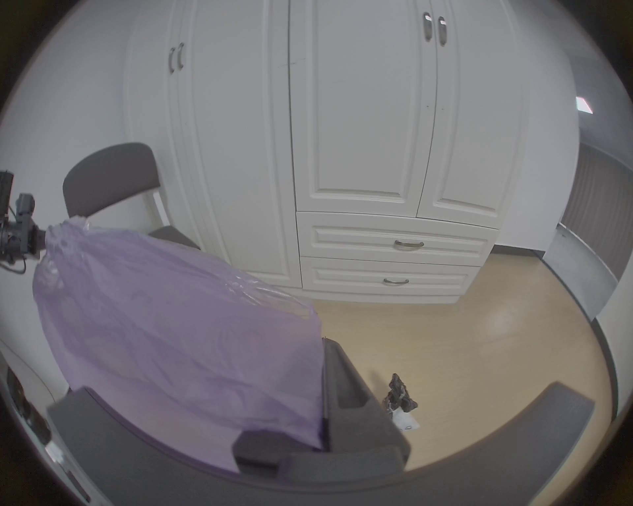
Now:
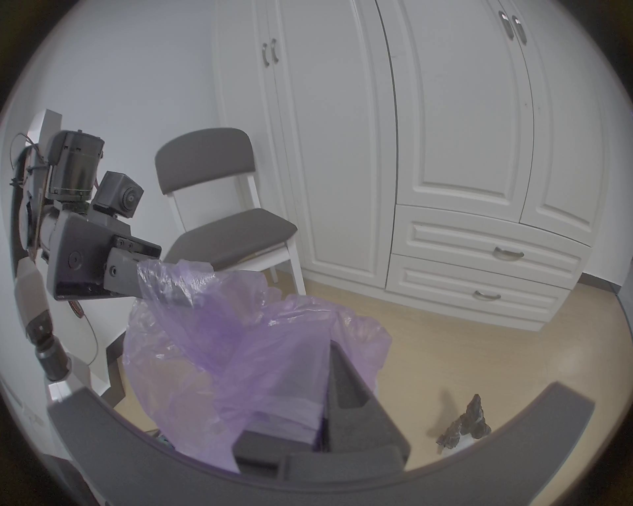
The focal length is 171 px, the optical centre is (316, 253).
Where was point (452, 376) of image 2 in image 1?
[375, 357]
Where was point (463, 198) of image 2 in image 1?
[358, 201]
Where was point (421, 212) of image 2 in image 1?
[320, 217]
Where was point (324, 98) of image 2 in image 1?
[222, 108]
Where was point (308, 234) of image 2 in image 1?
[220, 244]
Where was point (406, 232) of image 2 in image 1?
[310, 236]
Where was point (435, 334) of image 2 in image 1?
[354, 322]
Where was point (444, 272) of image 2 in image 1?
[351, 267]
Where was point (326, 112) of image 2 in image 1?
[224, 123]
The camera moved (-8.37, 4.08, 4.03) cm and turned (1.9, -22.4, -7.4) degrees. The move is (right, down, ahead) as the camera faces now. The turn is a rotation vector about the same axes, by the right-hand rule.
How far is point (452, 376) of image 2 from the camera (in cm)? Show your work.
Same point in image 1: (375, 357)
Lens distortion: too large to triangulate
Depth ≈ 39.3 cm
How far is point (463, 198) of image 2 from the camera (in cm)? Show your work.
Same point in image 1: (358, 201)
Lens distortion: too large to triangulate
Depth ≈ 38.0 cm
